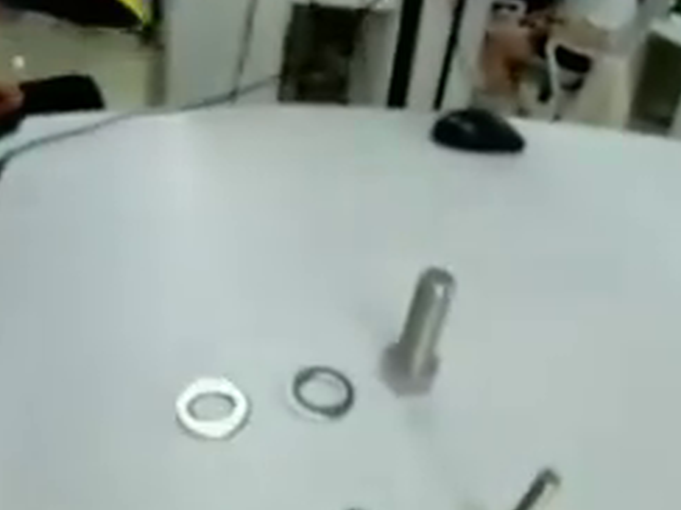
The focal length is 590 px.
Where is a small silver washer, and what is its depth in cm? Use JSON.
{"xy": [213, 388], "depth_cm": 29.3}
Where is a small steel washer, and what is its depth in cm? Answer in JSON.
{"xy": [316, 374], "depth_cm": 30.8}
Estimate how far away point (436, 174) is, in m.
0.52
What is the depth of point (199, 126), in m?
0.55
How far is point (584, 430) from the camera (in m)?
0.29
